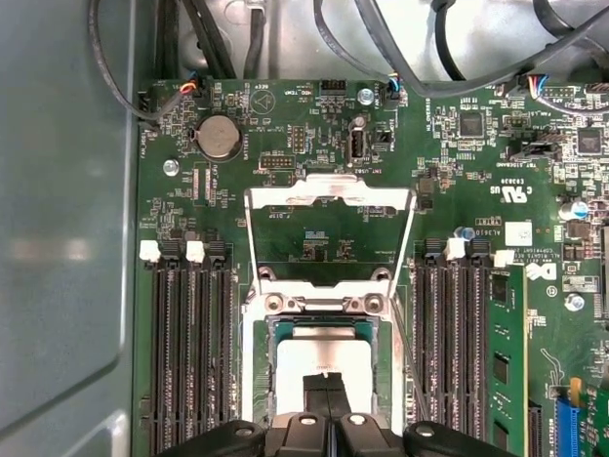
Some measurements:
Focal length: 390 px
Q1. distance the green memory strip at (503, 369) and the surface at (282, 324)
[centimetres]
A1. 10 cm

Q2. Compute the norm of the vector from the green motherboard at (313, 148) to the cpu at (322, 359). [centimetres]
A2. 10 cm

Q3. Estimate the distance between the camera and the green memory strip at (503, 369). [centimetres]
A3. 16 cm

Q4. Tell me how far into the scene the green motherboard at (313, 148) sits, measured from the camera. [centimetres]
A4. 19 cm

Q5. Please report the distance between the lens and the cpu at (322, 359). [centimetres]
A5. 17 cm

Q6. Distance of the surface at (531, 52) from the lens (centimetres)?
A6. 21 cm

